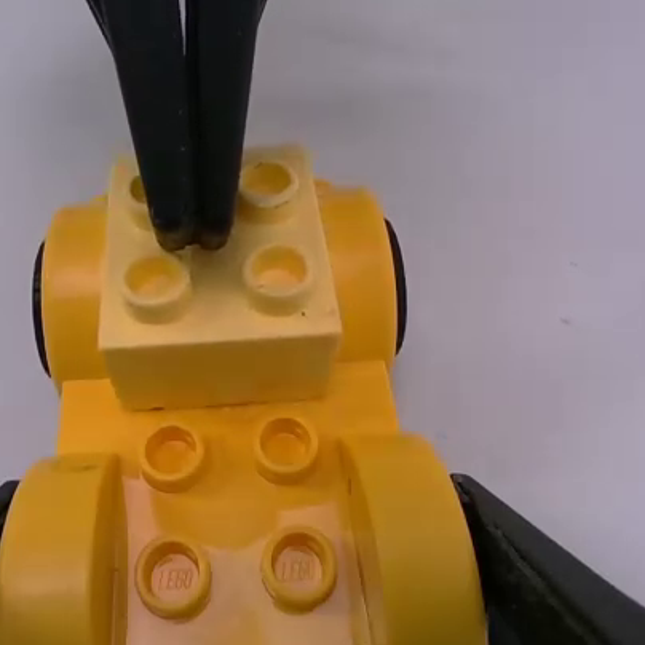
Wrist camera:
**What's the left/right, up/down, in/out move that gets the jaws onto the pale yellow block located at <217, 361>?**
0.3 centimetres to the left, 2.5 centimetres up, 0.3 centimetres forward

